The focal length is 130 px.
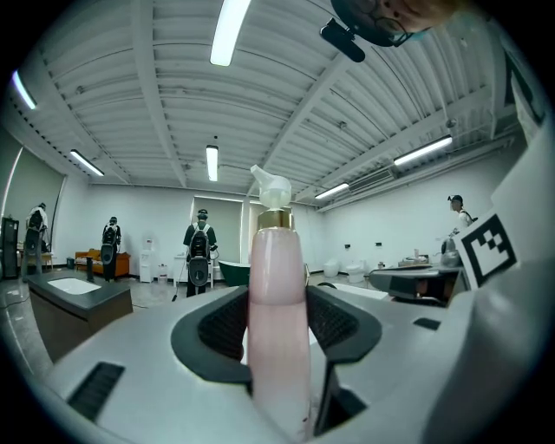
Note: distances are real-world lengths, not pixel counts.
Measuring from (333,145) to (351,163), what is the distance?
743mm

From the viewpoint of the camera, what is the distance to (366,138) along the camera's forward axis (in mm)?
1955

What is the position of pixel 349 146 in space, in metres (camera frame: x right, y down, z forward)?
(1.469, -1.498, 2.241)

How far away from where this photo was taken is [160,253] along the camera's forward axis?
299.1 centimetres

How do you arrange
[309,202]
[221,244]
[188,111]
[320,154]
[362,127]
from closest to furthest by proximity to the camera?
[188,111]
[362,127]
[320,154]
[221,244]
[309,202]

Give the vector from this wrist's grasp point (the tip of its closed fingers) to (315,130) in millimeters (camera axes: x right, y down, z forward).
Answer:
(646, -1606, 1827)

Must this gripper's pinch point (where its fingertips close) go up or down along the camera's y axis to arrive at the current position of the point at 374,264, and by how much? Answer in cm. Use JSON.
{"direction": "down", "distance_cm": 129.0}

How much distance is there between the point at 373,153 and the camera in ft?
7.085

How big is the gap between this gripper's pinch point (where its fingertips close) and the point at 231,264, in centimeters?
357.2

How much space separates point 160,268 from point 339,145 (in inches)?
208.81

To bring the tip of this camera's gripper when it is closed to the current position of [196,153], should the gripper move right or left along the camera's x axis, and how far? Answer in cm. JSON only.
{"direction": "left", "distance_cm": 174.6}

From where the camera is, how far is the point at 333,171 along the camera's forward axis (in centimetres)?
319.1

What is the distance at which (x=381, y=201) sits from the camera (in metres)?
3.383

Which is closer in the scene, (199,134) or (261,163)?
(199,134)

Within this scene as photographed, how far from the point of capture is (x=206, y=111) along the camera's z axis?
1.466m

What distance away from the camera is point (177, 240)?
10.792ft

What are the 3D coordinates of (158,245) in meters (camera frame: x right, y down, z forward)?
(-3.413, 0.712, 2.991)

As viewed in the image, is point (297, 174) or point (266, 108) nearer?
point (266, 108)

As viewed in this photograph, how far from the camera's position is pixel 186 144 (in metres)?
2.072

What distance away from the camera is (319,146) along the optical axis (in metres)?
2.345

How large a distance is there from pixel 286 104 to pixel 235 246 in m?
3.954

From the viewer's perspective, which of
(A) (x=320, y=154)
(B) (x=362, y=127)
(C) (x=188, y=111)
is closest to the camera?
(C) (x=188, y=111)

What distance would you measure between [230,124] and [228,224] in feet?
9.978

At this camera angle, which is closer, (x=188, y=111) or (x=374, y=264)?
(x=188, y=111)

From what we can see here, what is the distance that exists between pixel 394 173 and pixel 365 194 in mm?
1038

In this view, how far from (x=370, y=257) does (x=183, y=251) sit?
18.771 feet

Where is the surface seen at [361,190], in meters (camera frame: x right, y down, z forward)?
(2.553, -0.937, 3.532)
